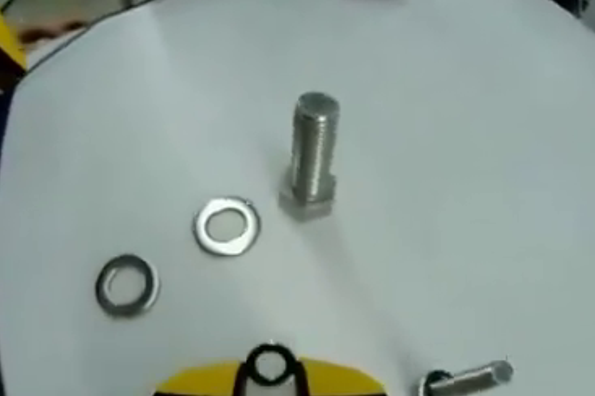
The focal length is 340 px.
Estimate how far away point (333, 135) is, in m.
0.145
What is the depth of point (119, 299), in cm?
16.3
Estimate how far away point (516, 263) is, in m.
0.161
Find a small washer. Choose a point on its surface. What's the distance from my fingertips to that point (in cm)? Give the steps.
Where the fingertips would meet: pixel (267, 369), depth: about 12.5 cm
Small washer: pixel (237, 245), depth: about 17.6 cm
Forward = object depth - fingertip depth = 17.6 - 12.5 = 5.1 cm
Right of the fingertips: about -1.4 cm
Down from the fingertips: about -4.4 cm
Straight-line distance = sqrt(forward^2 + right^2 + down^2) = sqrt(5.1^2 + (-1.4)^2 + (-4.4)^2) = 6.9 cm
